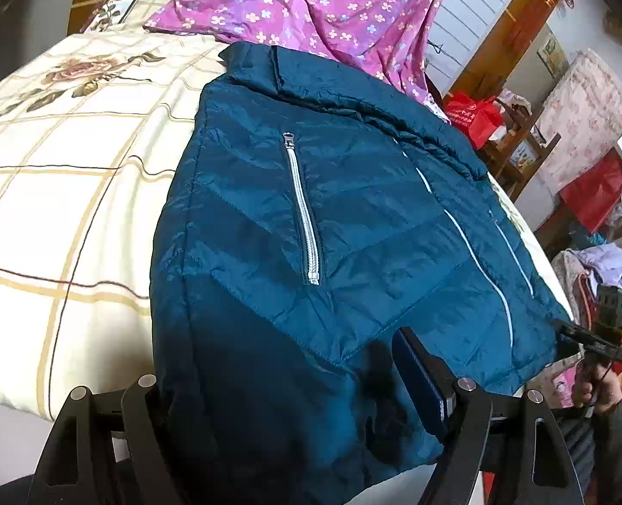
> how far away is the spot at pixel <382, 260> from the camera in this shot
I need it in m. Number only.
0.174
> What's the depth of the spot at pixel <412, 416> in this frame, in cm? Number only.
10.7
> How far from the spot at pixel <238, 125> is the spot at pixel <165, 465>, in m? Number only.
0.241
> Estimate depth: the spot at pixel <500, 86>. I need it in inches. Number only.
41.3
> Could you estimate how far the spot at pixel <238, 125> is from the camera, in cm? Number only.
21.3
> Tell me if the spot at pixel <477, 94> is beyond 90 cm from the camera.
yes
